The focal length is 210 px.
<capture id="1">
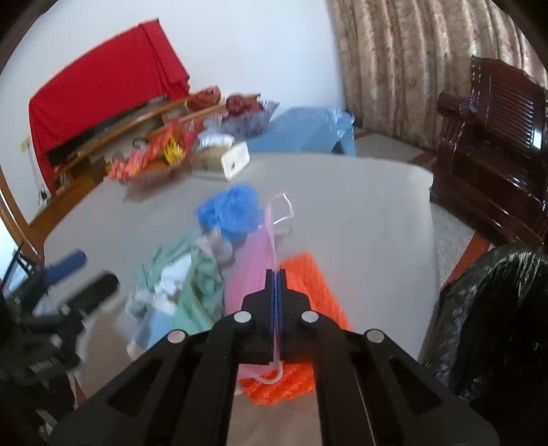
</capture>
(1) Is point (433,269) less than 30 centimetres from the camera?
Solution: Yes.
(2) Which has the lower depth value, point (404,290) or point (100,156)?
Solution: Point (404,290) is the nearer one.
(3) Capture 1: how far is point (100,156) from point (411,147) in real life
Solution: 269.3 centimetres or so.
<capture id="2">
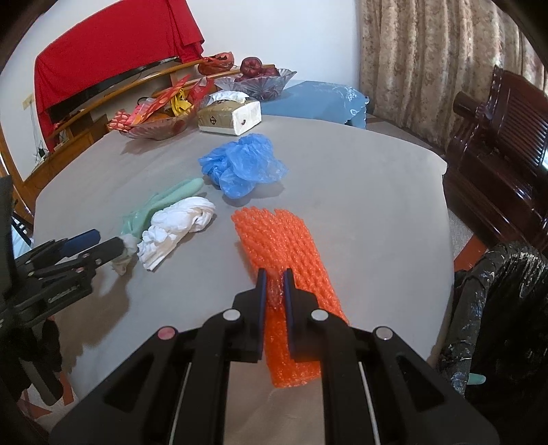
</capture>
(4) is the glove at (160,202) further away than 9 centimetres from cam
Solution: Yes.
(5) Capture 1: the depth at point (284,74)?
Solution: I'd say 165.6 centimetres.
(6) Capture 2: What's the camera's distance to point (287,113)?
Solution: That's 46.9 centimetres.
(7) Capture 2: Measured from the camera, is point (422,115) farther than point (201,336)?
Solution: Yes.
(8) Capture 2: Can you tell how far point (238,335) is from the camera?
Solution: Point (238,335) sits about 7.0 centimetres away.
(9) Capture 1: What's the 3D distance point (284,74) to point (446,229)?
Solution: Around 187.4 centimetres, point to point.
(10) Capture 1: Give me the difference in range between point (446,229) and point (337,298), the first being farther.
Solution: 59.7 centimetres behind.
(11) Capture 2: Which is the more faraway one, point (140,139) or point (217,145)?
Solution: Point (140,139) lies farther out.
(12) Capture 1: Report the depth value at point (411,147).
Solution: Close to 150.5 centimetres.
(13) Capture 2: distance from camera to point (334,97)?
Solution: Approximately 61.7 centimetres.
